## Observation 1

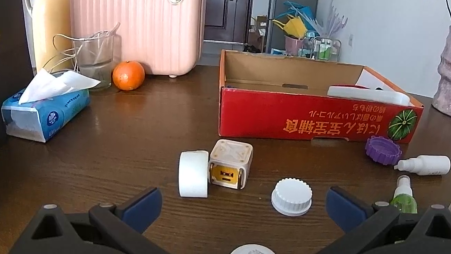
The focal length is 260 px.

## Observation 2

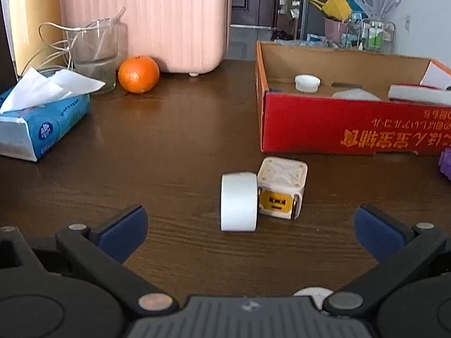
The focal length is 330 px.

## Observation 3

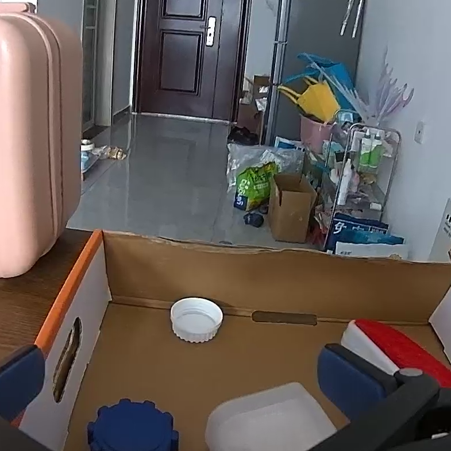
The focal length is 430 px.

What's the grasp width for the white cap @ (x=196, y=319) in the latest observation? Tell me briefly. Something like 4.1 cm.
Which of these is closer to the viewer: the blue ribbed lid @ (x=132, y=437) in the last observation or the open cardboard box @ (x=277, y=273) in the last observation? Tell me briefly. Should be the blue ribbed lid.
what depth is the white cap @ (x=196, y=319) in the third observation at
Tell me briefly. Roughly 33.5 cm.
